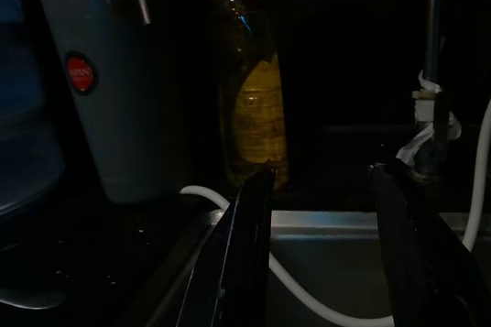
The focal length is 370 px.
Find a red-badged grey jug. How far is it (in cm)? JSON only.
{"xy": [119, 69], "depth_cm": 39.7}
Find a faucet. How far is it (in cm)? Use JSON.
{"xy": [428, 160], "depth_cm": 41.5}
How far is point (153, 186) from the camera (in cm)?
44.2
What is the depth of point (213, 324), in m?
0.057
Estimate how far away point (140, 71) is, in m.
0.407
